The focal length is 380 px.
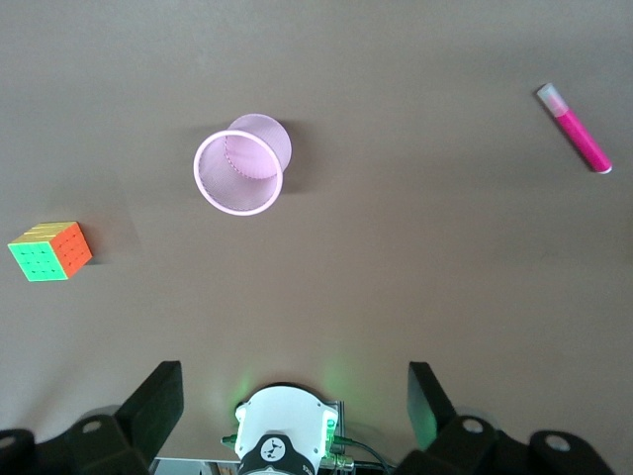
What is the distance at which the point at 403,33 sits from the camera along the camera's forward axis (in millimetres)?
395

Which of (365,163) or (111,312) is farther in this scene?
(111,312)

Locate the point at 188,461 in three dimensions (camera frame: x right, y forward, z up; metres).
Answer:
(-0.277, 0.805, -0.466)

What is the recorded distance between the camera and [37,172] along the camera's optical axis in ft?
1.654

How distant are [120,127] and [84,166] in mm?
81

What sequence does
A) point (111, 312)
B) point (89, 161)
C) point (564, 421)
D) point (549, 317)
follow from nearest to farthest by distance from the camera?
point (89, 161) → point (549, 317) → point (111, 312) → point (564, 421)

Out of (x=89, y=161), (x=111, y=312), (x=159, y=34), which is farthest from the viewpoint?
(x=111, y=312)

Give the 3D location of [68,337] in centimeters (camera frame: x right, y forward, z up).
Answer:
(-42.8, 65.0, -16.5)

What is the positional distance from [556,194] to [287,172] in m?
0.331

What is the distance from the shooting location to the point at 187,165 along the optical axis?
1.588 feet

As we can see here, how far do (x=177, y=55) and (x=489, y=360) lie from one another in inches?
23.95

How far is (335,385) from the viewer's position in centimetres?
65.7

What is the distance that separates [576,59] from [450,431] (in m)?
0.443

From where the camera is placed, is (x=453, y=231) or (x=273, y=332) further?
(x=273, y=332)

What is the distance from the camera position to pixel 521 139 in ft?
1.436

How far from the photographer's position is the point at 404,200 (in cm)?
48.4

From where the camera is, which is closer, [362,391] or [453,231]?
[453,231]

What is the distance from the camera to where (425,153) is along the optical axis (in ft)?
1.489

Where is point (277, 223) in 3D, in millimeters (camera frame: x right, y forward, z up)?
(-56, 514, 25)

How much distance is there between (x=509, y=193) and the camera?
0.469 m

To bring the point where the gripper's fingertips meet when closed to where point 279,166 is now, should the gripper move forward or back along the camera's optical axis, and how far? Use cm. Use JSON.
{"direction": "forward", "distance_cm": 21.4}

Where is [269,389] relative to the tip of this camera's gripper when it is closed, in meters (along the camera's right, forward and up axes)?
(-0.076, 0.497, -0.193)

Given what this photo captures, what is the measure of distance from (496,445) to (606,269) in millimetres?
534

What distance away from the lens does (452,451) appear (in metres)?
0.094

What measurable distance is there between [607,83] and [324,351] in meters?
0.505

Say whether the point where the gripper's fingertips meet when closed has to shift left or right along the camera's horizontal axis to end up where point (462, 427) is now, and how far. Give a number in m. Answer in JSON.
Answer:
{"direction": "right", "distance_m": 0.049}

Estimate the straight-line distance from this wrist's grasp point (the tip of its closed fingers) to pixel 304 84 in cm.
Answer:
35.4
